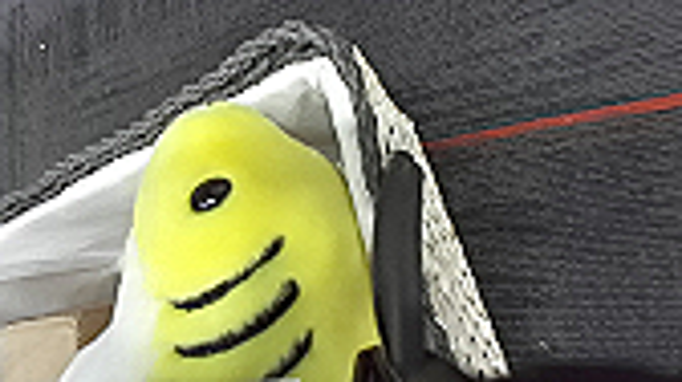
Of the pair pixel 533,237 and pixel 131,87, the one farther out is pixel 131,87.
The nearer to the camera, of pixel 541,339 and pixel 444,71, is pixel 541,339.
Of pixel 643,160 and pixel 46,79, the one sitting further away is pixel 46,79.
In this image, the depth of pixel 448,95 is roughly 295 millimetres.
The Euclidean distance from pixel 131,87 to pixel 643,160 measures 523 millimetres.
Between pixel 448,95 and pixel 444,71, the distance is 21 millimetres.
